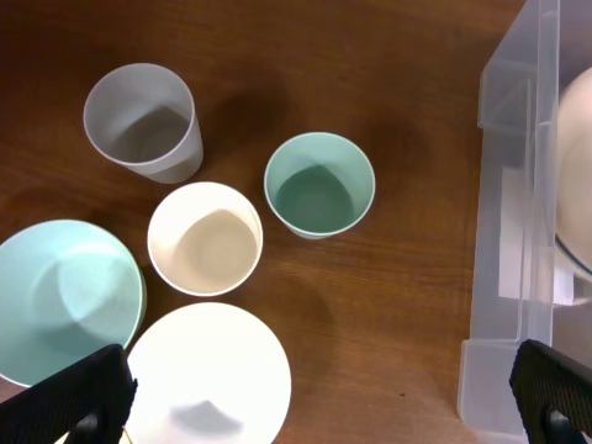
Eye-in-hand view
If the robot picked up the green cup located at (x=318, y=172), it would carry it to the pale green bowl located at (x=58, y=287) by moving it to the left in the frame.
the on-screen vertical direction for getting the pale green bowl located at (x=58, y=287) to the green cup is up
